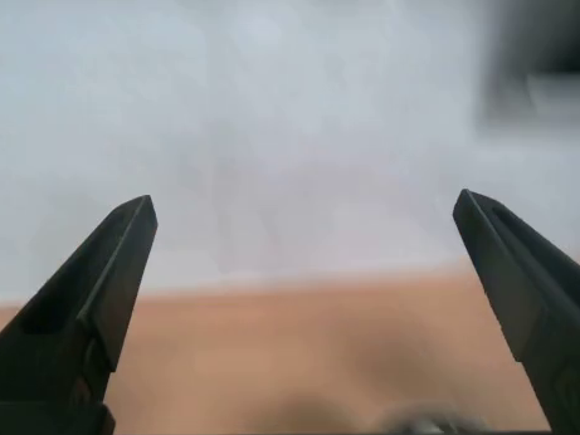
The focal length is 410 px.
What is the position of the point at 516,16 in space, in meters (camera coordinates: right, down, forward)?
(0.341, -0.303, 0.623)

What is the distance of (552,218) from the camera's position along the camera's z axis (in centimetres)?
86.6

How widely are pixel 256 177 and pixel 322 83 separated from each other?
0.18 meters

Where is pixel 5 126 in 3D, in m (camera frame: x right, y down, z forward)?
(-0.391, -0.126, 0.545)

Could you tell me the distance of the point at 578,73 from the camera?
0.61 metres

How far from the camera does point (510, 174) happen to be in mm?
773

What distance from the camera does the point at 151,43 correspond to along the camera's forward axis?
0.53m

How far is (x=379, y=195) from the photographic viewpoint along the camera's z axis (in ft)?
2.40

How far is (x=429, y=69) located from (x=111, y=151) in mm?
496

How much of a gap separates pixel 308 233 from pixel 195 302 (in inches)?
9.39

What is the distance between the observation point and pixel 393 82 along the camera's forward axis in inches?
24.78

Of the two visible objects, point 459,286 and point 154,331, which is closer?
point 154,331

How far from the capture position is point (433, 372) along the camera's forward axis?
2.115ft

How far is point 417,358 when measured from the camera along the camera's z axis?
2.184ft

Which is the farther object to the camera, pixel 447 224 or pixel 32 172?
pixel 447 224

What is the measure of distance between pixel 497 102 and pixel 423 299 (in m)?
0.38

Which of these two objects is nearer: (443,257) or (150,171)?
(150,171)

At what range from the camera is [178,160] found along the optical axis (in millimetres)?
620

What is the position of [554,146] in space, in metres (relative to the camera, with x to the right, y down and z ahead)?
(0.488, -0.131, 0.762)

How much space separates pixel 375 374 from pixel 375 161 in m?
0.34

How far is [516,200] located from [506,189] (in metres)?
0.04
